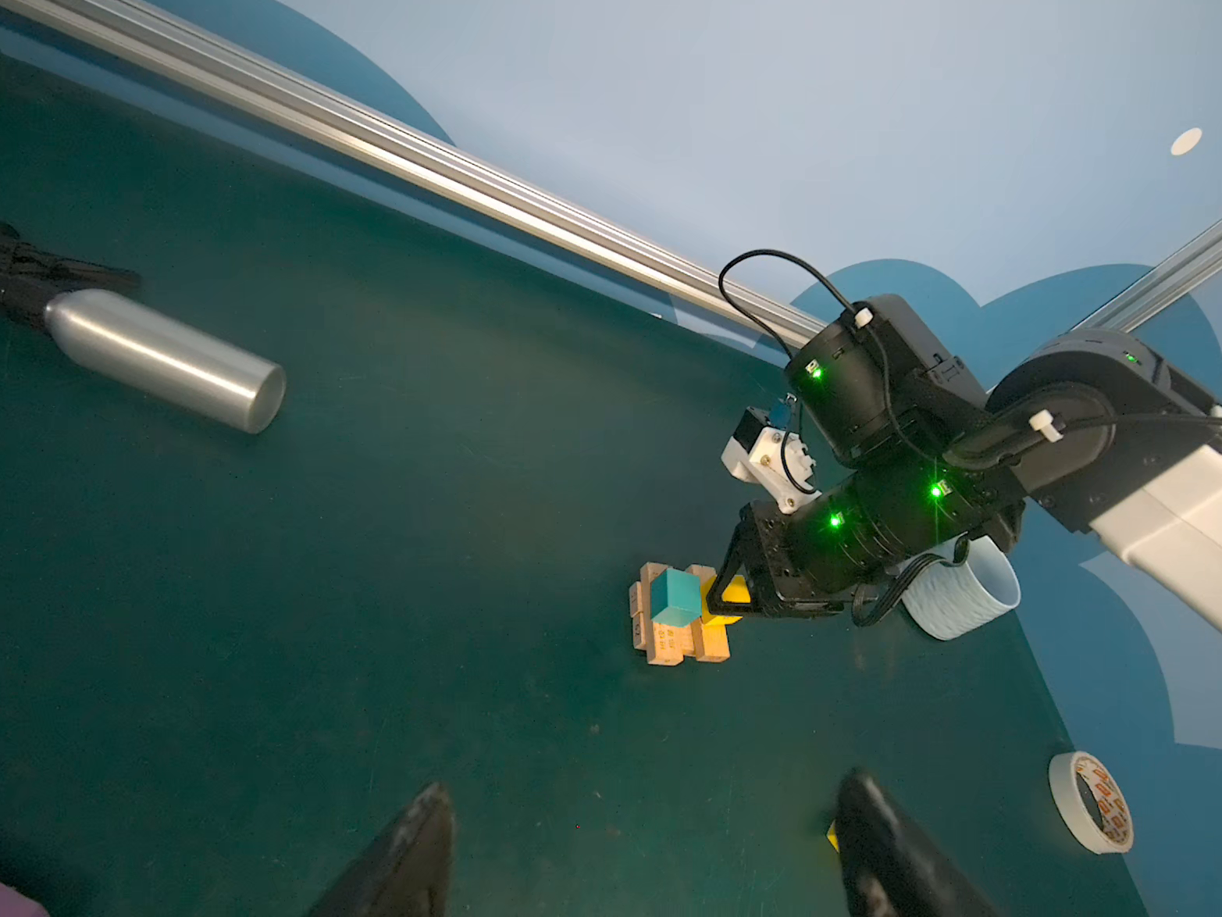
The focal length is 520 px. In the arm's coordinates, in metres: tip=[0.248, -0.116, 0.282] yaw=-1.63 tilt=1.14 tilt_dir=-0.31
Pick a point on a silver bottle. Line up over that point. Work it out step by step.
Silver bottle: pixel (165, 361)
Spot straight below the gripper: (407, 867)
Offset right in the picture ≈ -0.196 m
Offset up in the picture ≈ 0.231 m
Picture right, in the arm's axes = (cos(yaw), sin(yaw)) = (cos(-1.63), sin(-1.63)) = (-0.059, -0.998)
Picture up, in the arm's axes = (-sin(yaw), cos(yaw)) = (0.998, -0.059)
Move = offset right · picture right + offset up · picture up = -0.196 · (-0.059, -0.998) + 0.231 · (0.998, -0.059) = (0.242, 0.182) m
Target = tip + move = (0.248, -0.116) + (0.242, 0.182) = (0.490, 0.066) m
Length of the move = √(0.242² + 0.182²) = 0.303 m
Lined up before the move (within 0.02 m)? 0.303 ≥ 0.02, so no
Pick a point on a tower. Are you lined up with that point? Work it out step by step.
Tower: pixel (671, 640)
Spot straight below the gripper: (407, 867)
Offset right in the picture ≈ 0.157 m
Offset up in the picture ≈ 0.136 m
Picture right, in the arm's axes = (cos(yaw), sin(yaw)) = (cos(-1.63), sin(-1.63)) = (-0.059, -0.998)
Picture up, in the arm's axes = (-sin(yaw), cos(yaw)) = (0.998, -0.059)
Move = offset right · picture right + offset up · picture up = 0.157 · (-0.059, -0.998) + 0.136 · (0.998, -0.059) = (0.126, -0.165) m
Target = tip + move = (0.248, -0.116) + (0.126, -0.165) = (0.374, -0.281) m
Length of the move = √(0.126² + (-0.165)²) = 0.208 m
Lined up (within 0.02 m)? 0.208 ≥ 0.02, so no
